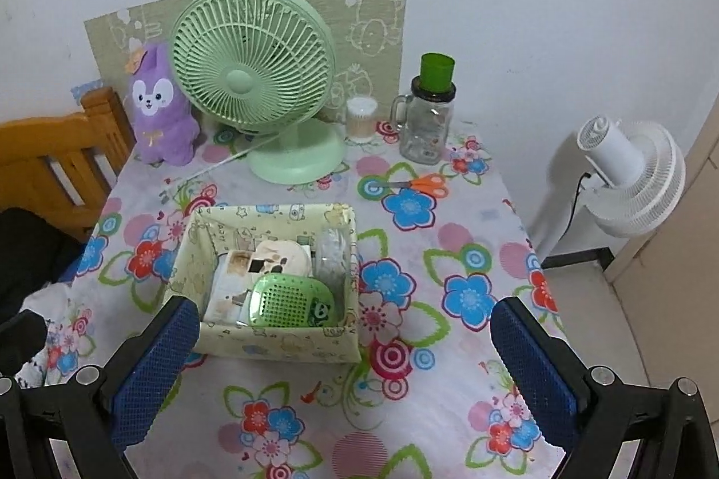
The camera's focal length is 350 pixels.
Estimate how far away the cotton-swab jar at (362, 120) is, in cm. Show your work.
Physical size ≈ 7.7 cm
Edges: (362, 96), (362, 139)
Size in pixels = 139 - 96 = 43 px
Depth = focal length × physical size / size in pixels = 350 × 7.7 / 43 = 62.7 cm
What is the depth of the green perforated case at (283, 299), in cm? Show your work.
Physical size ≈ 9.6 cm
Edges: (246, 300), (334, 299)
Size in pixels = √((334 - 246)² + (300 - 299)²) = 88 px
Depth = focal length × physical size / size in pixels = 350 × 9.6 / 88 = 38.2 cm
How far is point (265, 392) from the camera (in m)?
0.344
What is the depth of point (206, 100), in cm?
42.5
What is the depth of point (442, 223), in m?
0.511
